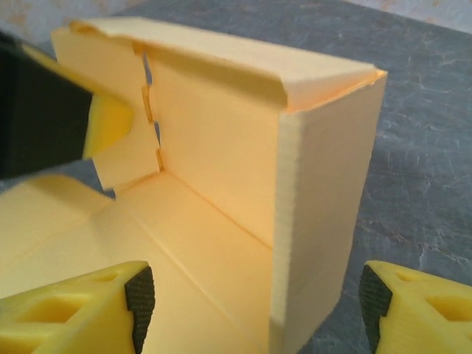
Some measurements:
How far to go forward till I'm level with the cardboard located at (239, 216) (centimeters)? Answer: Around 8.1 cm forward.
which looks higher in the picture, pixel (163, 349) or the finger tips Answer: The finger tips are higher in the picture.
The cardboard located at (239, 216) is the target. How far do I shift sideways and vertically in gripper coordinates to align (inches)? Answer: To center the cardboard located at (239, 216) on the tool axis, the gripper moves 0.4 in to the left and 1.5 in down.
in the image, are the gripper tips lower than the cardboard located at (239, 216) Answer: Yes.
